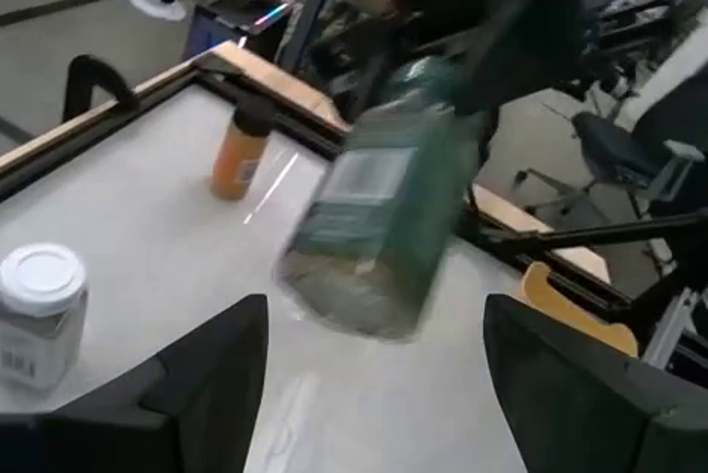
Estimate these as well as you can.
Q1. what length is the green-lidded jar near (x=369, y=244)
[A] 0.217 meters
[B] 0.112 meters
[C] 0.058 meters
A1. [B] 0.112 meters

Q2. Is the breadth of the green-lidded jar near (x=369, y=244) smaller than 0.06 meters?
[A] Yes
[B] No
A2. [A] Yes

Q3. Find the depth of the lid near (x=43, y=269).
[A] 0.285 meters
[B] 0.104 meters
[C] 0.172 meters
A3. [A] 0.285 meters

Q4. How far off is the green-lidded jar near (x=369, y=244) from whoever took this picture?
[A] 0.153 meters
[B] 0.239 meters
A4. [A] 0.153 meters

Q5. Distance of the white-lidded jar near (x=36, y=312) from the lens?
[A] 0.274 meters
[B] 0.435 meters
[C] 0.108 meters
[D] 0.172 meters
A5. [A] 0.274 meters

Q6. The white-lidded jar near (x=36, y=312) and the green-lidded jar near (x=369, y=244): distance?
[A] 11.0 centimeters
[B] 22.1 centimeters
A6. [B] 22.1 centimeters

